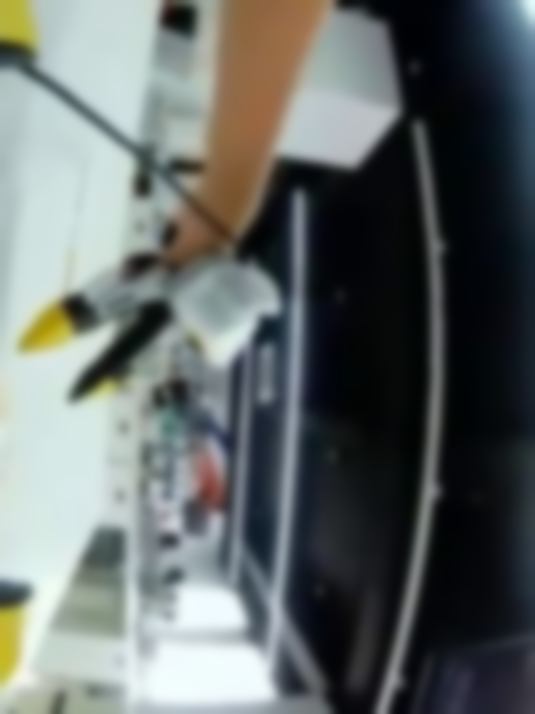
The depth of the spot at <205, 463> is 5.79 m.
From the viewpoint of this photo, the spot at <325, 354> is 4.89 m away.
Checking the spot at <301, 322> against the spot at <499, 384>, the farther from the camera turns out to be the spot at <301, 322>.
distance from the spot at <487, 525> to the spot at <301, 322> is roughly 3.46 m
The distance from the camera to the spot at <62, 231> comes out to 0.55 m.
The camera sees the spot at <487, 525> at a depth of 2.47 m.
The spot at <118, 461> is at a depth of 2.41 m.
